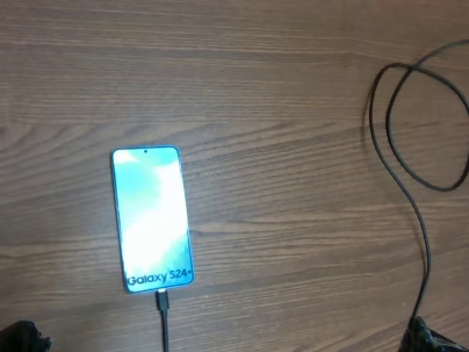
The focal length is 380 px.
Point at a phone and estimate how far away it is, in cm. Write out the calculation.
Pixel: (146, 166)
Endpoints: (144, 146), (160, 288)
Span in pixels = √((160 - 144)² + (288 - 146)²) = 143 px
True span ≈ 15.6 cm
Distance from the camera = focal length · true span / span in pixels = 380 · 15.6 / 143 = 41.5 cm
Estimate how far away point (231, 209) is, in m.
0.45
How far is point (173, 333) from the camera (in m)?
0.42
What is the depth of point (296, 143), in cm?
49.3
